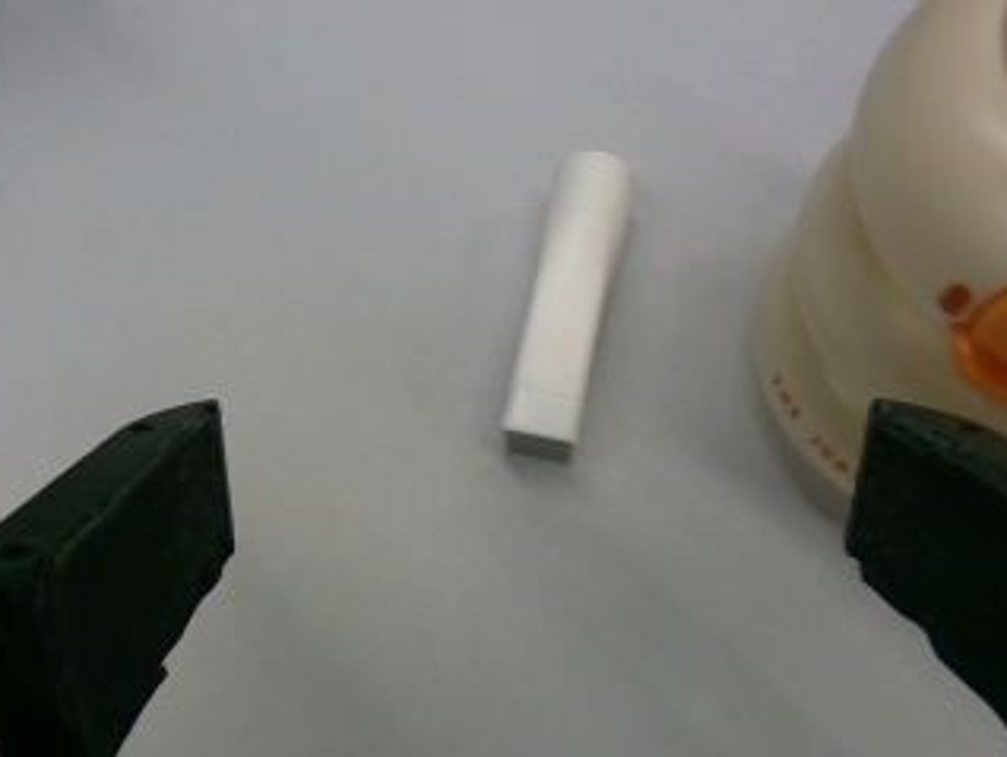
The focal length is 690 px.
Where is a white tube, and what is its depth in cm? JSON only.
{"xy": [590, 207], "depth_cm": 19.4}
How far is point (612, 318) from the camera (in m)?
0.20
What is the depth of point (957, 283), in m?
0.10
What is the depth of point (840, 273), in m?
0.14
